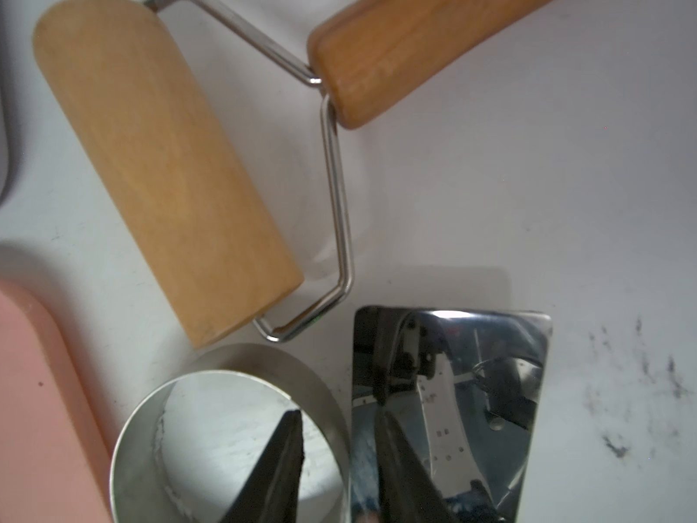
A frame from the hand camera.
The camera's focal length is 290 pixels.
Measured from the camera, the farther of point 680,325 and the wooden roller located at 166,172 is point 680,325.
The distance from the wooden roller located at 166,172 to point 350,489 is 123 mm.
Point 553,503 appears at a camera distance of 119 mm.
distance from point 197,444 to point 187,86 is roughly 126 mm
